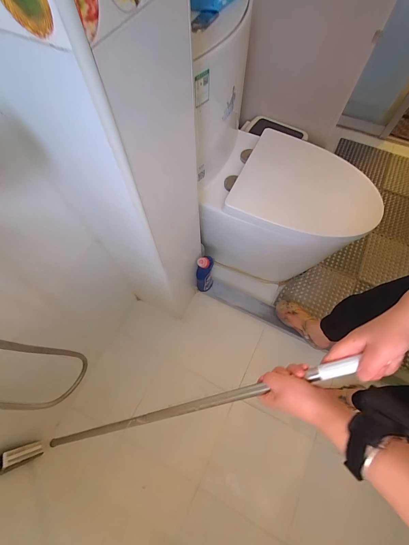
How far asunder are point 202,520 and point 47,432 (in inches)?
23.76

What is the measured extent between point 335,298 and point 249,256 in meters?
0.442

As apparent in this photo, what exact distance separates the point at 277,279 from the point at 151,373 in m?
0.676

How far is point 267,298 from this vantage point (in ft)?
3.900

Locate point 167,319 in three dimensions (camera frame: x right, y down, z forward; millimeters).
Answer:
(-160, 203, 1124)

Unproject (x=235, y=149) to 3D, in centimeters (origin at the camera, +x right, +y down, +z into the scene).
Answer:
(11.1, -43.9, 92.2)

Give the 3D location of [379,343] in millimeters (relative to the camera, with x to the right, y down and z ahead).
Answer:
(229, 93, 341)

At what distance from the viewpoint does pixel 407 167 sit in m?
1.420

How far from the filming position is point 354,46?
2.407 ft

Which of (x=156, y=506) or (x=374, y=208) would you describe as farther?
(x=156, y=506)

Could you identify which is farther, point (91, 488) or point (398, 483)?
point (91, 488)

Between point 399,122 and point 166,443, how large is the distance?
193.4 centimetres

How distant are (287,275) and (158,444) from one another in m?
0.838

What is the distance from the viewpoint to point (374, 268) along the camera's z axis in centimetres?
120.3

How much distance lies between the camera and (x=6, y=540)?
57.9 centimetres

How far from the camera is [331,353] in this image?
1.255 ft

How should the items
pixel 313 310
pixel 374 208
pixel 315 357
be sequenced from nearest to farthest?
1. pixel 374 208
2. pixel 315 357
3. pixel 313 310

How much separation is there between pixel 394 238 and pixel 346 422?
124.9 cm

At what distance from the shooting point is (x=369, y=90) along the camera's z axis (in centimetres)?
117.9

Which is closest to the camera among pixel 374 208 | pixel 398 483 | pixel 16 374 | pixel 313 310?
pixel 398 483

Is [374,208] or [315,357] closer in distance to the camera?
[374,208]

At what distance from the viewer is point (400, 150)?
143.1 centimetres

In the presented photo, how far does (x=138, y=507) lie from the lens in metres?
0.844
